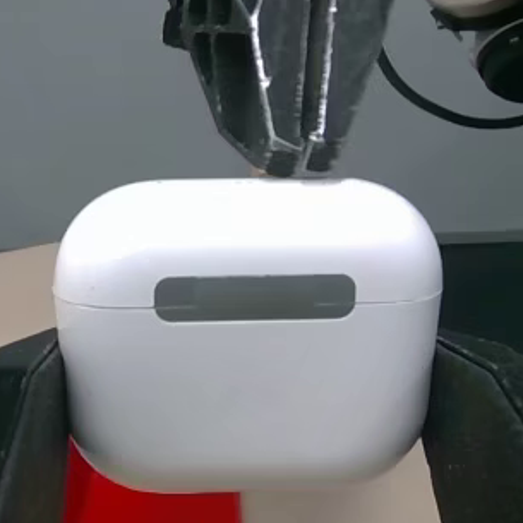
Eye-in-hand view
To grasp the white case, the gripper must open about 1.9 in.
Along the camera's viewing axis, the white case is 3.2 in out.
